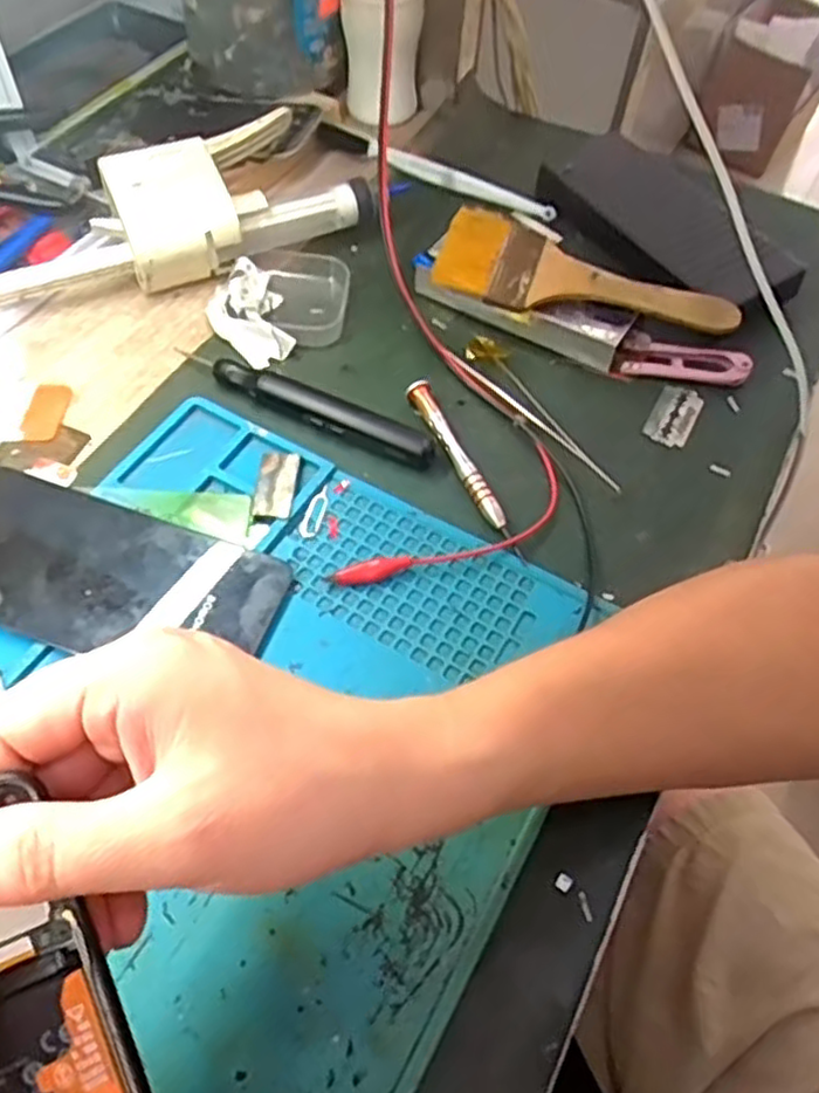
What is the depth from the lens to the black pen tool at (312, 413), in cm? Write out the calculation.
Opposite edges: (180, 352), (433, 457)
Physical size across the view ≈ 14.1 cm
Size in pixels = √((433 − 180)² + (457 − 352)²) = 274 px
Focal length ≈ 800 px
Depth = focal length × physical size ÷ size in pixels = 800 × 14.1 ÷ 274 = 41.2 cm
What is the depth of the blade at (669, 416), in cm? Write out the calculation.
Opposite edges: (690, 387), (660, 445)
Physical size across the view ≈ 3.5 cm
Size in pixels = √((690 − 660)² + (445 − 387)²) = 65 px
Depth = focal length × physical size ÷ size in pixels = 800 × 3.5 ÷ 65 = 43.1 cm
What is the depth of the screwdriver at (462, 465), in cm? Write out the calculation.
Opposite edges: (414, 381), (503, 533)
Physical size across the view ≈ 8.8 cm
Size in pixels = √((503 − 414)² + (533 − 381)²) = 176 px
Depth = focal length × physical size ÷ size in pixels = 800 × 8.8 ÷ 176 = 40.0 cm
